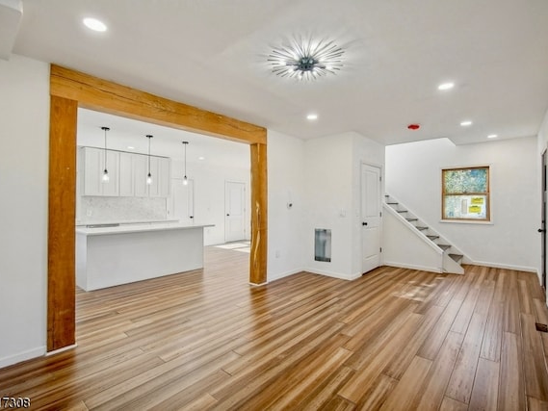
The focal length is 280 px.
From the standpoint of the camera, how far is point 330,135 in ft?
16.9

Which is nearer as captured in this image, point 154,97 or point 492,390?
point 492,390

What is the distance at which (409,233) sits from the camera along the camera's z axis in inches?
223

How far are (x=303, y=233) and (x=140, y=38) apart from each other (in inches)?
162

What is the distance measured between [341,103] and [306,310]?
102 inches

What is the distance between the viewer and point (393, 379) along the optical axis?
6.85 feet

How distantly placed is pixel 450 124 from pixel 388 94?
186 cm

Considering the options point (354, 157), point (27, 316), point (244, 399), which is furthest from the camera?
point (354, 157)

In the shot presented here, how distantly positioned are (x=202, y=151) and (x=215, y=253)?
2.70 m

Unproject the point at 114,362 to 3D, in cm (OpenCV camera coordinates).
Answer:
(-132, 130, 240)

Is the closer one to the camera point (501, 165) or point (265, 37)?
point (265, 37)

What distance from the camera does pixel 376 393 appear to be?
1.94 m

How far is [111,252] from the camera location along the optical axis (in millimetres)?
4586

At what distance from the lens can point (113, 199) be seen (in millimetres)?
7065

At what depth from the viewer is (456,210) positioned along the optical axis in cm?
615

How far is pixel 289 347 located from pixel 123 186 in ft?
19.1

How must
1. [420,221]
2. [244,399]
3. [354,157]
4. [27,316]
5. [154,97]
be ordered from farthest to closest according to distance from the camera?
[420,221]
[354,157]
[154,97]
[27,316]
[244,399]

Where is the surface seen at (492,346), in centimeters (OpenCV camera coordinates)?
(204, 131, 256)

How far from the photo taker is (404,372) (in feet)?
7.12

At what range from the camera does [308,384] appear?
2058mm

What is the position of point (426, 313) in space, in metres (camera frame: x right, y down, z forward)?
(1.84, 1.30, 3.35)

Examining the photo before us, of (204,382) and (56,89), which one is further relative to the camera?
(56,89)

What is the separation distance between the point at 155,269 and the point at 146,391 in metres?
3.32
